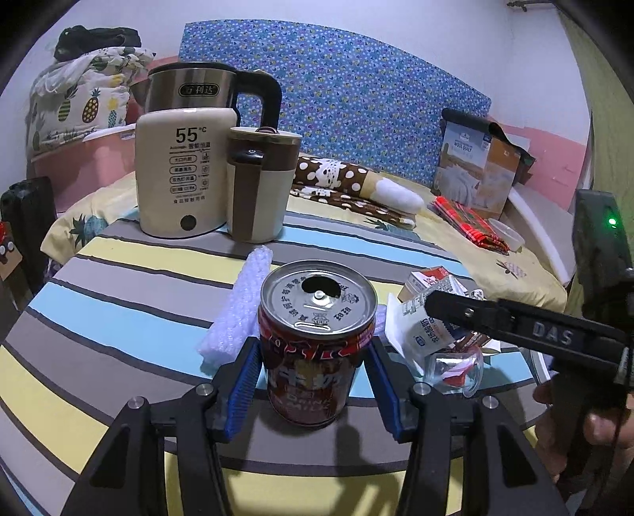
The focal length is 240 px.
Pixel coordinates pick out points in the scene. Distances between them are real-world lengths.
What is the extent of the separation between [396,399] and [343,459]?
0.086 m

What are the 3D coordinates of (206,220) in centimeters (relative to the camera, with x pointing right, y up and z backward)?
(-13.7, 7.3, -28.2)

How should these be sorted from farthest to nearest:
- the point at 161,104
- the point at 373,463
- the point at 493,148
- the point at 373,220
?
the point at 493,148, the point at 373,220, the point at 161,104, the point at 373,463

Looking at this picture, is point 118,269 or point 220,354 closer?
point 220,354

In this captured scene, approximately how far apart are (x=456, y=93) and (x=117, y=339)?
180.7 cm

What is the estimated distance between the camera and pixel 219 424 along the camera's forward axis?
0.063 m

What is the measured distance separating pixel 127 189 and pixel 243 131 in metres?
0.575

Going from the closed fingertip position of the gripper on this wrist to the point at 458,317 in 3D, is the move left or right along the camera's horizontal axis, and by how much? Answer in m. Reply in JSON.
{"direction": "right", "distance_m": 0.088}

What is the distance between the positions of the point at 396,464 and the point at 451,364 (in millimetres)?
87

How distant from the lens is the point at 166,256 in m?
0.238

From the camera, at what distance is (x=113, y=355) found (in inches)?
5.13

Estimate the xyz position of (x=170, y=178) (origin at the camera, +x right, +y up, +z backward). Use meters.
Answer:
(-0.162, 0.113, -0.225)

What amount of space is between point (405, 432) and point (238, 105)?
144.7cm

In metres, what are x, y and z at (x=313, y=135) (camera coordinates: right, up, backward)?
(-0.007, 0.784, -1.183)

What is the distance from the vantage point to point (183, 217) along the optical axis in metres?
0.259

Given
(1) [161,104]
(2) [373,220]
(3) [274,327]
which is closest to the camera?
(3) [274,327]

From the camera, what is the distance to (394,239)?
402 mm

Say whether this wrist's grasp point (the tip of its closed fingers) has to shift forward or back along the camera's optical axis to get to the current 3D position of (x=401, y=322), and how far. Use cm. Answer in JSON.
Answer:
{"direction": "forward", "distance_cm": 4.9}

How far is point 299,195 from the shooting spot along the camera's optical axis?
69.0 centimetres

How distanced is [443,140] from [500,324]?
5.037 ft

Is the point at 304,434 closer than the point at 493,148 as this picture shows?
Yes

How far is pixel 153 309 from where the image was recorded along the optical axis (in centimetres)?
17.7

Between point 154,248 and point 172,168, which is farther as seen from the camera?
point 154,248

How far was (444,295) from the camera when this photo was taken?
14.3cm

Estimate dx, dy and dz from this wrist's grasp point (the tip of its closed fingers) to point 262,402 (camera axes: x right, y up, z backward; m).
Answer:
(-0.034, -0.046, -0.012)

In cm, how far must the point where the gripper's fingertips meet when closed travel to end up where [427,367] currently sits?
10.9

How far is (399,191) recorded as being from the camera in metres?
0.660
